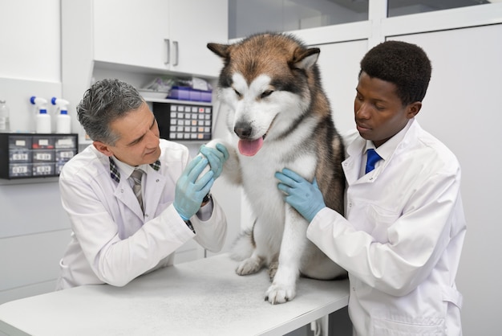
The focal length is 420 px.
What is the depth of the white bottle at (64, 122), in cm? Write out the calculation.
Edge pixels: (63, 109), (63, 133)
Physical size ≈ 14.9 cm
Size in pixels = 133 - 109 = 24 px
Depth = focal length * physical size / size in pixels = 420 * 14.9 / 24 = 260.8 cm
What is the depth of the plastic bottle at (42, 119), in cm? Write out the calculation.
Edge pixels: (43, 108), (43, 133)
Physical size ≈ 15.2 cm
Size in pixels = 133 - 108 = 25 px
Depth = focal length * physical size / size in pixels = 420 * 15.2 / 25 = 255.4 cm
